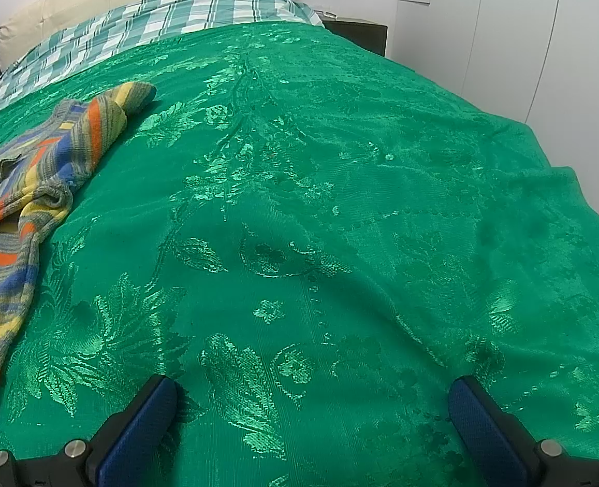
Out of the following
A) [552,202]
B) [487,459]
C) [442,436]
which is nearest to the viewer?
[487,459]

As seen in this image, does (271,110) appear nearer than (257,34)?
Yes

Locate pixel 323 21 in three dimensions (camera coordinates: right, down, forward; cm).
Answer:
(9.4, -102.3, 121.1)

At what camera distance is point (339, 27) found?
124.0 centimetres

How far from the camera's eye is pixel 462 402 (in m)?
0.09

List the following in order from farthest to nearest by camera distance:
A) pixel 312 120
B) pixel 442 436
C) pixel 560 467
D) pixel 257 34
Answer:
pixel 257 34, pixel 312 120, pixel 442 436, pixel 560 467

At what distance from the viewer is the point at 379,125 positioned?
0.23 metres

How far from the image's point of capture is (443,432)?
0.319 ft

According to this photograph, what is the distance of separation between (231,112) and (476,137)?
20.5cm

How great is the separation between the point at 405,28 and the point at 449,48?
45.2 centimetres

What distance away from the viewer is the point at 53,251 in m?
0.16

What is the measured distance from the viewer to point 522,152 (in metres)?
0.21

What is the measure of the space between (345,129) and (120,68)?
549 mm

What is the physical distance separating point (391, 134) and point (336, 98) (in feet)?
0.27

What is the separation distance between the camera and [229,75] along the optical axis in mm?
337

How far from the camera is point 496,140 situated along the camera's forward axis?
224 millimetres

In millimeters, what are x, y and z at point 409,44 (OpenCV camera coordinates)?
(570, -1104, 1428)

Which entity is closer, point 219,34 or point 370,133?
point 370,133

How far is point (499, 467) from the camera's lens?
0.06m

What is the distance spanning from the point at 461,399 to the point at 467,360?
0.03m

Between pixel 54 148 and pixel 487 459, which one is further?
pixel 54 148

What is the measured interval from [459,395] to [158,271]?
0.467 ft

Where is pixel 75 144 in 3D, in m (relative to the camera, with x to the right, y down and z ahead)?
(-0.179, -0.086, 0.204)
